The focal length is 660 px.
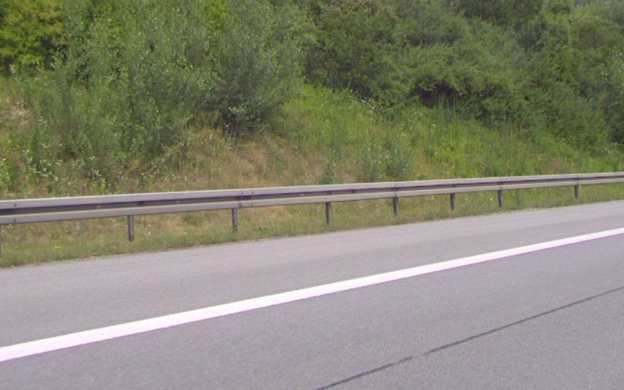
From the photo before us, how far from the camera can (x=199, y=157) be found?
1622 cm

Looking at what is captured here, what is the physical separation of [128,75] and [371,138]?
31.5 feet

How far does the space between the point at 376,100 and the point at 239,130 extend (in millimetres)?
7407

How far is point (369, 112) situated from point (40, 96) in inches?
475

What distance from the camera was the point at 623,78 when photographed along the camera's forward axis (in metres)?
34.1

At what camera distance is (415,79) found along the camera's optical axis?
2559cm

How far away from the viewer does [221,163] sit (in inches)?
654

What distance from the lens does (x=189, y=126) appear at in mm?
15842

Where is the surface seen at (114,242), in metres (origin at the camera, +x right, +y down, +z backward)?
(-2.86, 0.67, -9.36)

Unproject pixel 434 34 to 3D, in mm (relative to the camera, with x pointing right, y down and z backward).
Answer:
(5182, -6626, -28250)

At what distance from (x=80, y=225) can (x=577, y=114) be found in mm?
24911

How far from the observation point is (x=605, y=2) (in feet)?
138

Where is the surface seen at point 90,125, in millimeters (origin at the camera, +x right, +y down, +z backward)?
(-4811, -1437, -13837)

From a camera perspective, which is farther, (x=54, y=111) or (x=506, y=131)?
(x=506, y=131)

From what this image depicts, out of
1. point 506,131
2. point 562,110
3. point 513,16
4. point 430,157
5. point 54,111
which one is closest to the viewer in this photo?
point 54,111

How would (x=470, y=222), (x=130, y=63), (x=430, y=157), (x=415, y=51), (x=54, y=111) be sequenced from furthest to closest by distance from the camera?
(x=415, y=51), (x=430, y=157), (x=54, y=111), (x=130, y=63), (x=470, y=222)

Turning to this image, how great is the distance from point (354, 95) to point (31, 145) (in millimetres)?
13203

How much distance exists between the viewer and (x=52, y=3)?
16633 mm

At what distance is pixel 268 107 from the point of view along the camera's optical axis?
62.4ft

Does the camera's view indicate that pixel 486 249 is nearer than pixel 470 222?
Yes

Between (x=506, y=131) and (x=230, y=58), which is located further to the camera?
(x=506, y=131)

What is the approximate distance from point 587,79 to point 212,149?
79.7 ft

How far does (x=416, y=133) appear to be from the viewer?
23.6 m
